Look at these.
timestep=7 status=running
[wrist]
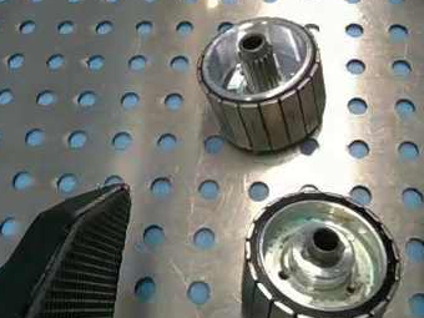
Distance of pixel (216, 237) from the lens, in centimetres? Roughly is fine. 14 centimetres
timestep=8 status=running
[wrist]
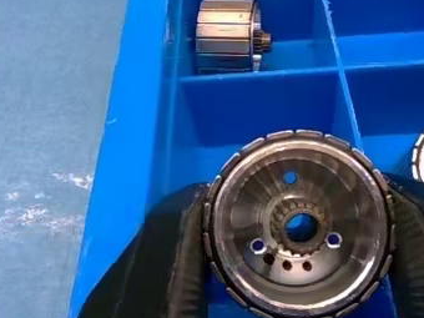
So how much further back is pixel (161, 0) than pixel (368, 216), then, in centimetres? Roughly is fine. 6 centimetres
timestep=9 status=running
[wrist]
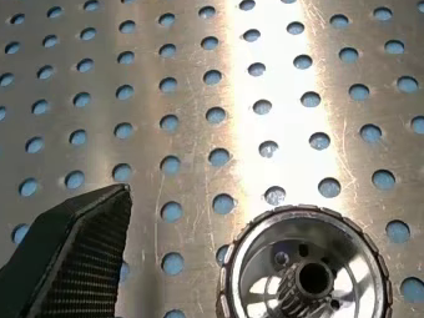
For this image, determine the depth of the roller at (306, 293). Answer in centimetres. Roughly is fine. 10 centimetres
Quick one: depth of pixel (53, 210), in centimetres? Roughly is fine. 9 centimetres
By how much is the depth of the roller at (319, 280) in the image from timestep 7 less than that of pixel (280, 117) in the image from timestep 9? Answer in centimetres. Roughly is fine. 4 centimetres
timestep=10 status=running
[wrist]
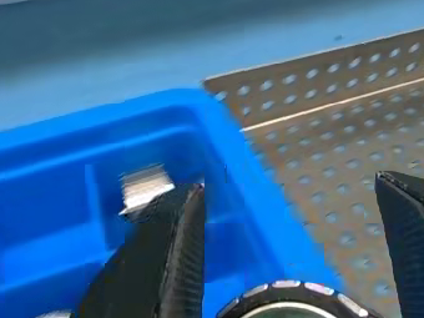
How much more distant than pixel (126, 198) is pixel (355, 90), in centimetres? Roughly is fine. 10 centimetres
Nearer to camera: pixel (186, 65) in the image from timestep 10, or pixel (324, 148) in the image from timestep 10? Pixel (324, 148) in the image from timestep 10
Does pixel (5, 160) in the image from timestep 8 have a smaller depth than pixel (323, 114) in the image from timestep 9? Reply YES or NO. NO
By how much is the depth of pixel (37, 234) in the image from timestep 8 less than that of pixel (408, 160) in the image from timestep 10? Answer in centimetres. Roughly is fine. 10 centimetres
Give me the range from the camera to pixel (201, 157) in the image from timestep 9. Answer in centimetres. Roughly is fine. 15 centimetres
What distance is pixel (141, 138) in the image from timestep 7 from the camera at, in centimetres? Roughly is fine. 16 centimetres
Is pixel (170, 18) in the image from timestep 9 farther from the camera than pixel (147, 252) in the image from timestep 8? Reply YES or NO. YES
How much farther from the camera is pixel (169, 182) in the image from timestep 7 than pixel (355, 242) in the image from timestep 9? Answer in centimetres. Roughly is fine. 4 centimetres
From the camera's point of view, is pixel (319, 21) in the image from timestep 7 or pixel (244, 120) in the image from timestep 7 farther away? Pixel (319, 21) in the image from timestep 7
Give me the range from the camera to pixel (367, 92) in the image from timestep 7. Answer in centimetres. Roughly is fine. 15 centimetres
